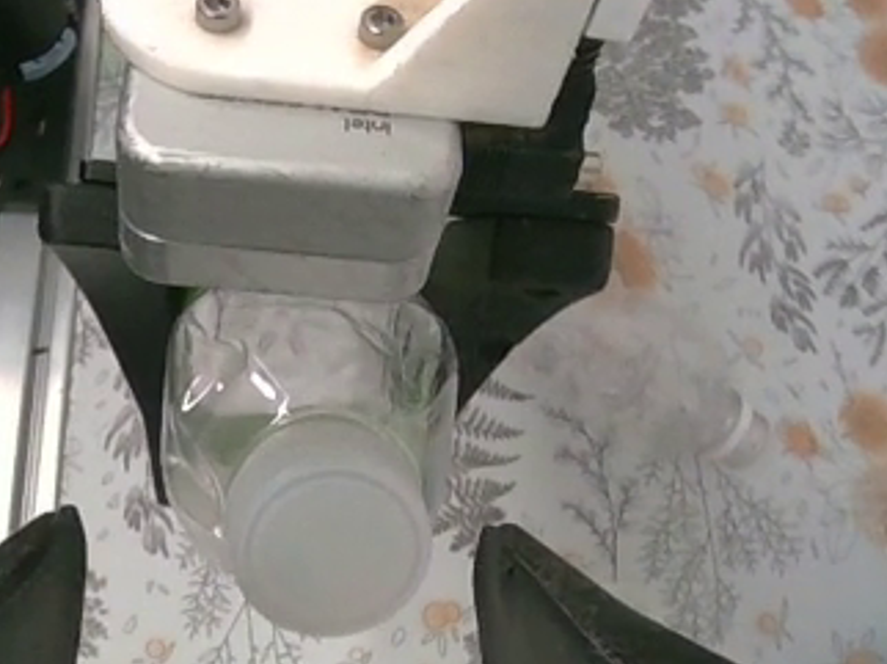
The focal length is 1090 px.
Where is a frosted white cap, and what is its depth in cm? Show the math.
Position in the image: (326, 513)
Edge pixels: (329, 420), (329, 635)
Apparent size = 635 - 420 = 215 px
Actual size ~ 3.4 cm
Distance from the camera = focal length * actual size / apparent size = 1090 * 3.4 / 215 = 17.2 cm
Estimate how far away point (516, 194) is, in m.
0.184
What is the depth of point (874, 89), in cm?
58.1
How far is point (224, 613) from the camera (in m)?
0.454
